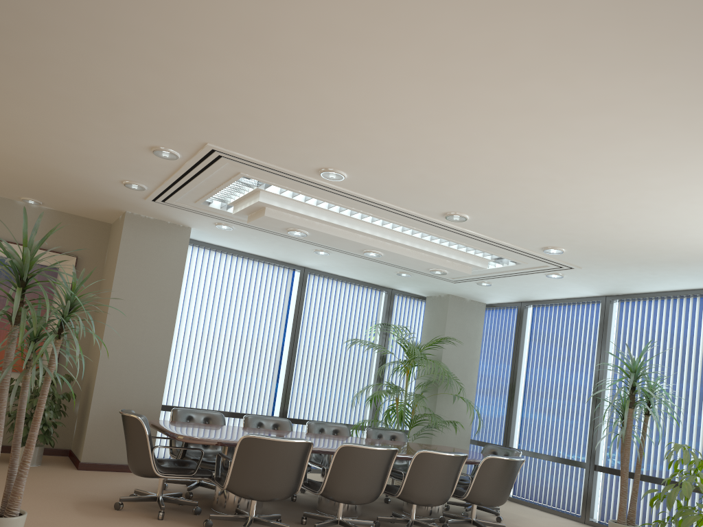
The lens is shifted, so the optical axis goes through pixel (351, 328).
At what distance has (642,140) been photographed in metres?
3.66

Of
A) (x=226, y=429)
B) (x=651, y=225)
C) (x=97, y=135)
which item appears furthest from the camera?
(x=226, y=429)

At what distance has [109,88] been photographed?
3960mm

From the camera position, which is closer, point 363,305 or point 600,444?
point 600,444

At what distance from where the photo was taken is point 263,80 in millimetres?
3570

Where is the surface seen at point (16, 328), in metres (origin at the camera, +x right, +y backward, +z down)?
(-1.81, -3.26, 0.00)

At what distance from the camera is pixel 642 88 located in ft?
10.2

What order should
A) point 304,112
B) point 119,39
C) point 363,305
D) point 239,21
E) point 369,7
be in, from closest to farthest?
point 369,7 < point 239,21 < point 119,39 < point 304,112 < point 363,305

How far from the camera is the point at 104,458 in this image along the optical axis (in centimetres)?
700

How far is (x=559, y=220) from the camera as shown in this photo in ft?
17.6

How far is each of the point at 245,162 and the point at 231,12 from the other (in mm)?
2041

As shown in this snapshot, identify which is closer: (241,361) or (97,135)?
(97,135)

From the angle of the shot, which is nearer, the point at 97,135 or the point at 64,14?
the point at 64,14

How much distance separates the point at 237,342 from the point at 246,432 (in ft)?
9.17

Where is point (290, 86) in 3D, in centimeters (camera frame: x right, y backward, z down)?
(-36, -360, -143)

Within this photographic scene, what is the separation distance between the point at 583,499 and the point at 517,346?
249 centimetres

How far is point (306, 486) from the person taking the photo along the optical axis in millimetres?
5560

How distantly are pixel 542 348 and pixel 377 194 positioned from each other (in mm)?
4926

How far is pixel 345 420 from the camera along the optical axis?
31.5 ft

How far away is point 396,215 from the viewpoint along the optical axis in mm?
5810

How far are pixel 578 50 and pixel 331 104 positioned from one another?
4.91 feet

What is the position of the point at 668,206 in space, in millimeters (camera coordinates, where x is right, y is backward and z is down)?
(2441, -4665, -938)

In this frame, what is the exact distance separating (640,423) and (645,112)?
531 centimetres
